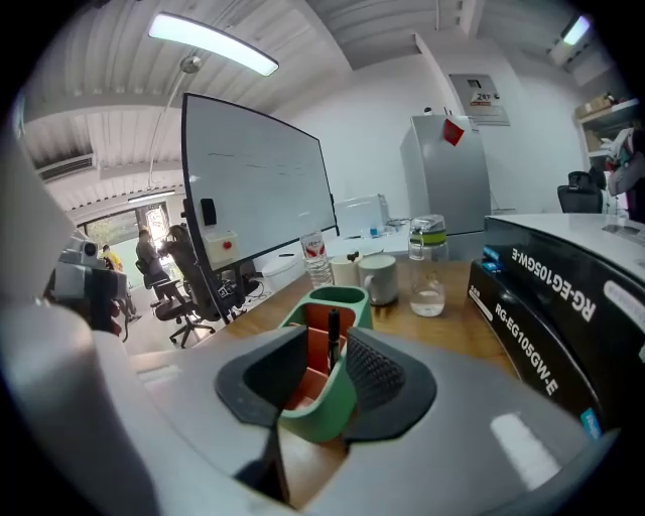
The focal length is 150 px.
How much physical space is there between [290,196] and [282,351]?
1.057 metres

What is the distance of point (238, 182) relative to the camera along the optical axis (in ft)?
2.215

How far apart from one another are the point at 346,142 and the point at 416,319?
199.7 cm

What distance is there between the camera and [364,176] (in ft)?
5.295

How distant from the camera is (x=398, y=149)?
4.403ft

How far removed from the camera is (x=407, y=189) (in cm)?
137.6

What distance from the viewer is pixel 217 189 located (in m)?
0.583

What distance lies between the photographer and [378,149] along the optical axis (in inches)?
56.86

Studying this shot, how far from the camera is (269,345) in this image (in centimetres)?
7.0

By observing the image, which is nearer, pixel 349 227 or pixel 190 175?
pixel 190 175

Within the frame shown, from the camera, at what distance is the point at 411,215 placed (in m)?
1.373

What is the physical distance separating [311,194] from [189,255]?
1.128m

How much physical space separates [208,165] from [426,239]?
857 millimetres

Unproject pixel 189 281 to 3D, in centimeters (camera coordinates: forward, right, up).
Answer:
(101.5, -112.5, -22.3)

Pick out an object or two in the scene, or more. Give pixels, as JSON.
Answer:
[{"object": "black marker", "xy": [333, 337]}]

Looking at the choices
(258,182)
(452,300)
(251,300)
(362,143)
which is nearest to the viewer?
(452,300)

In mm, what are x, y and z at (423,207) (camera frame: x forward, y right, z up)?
(999, 744, 360)

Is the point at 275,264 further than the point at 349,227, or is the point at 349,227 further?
the point at 275,264
